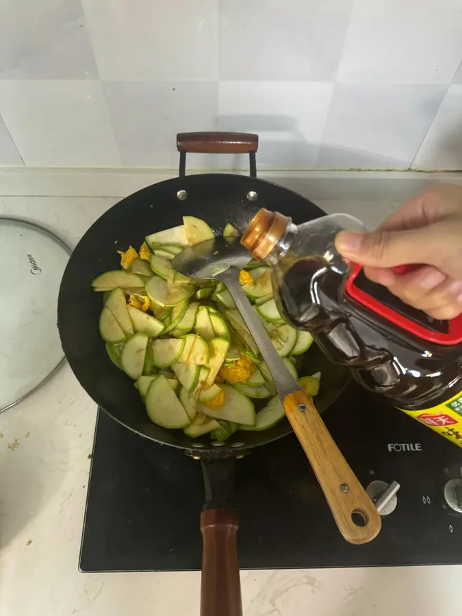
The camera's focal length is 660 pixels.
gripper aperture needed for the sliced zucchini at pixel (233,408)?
0.034 m
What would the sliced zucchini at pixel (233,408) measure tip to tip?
0.061 m
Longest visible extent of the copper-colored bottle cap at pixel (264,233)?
0.040 m
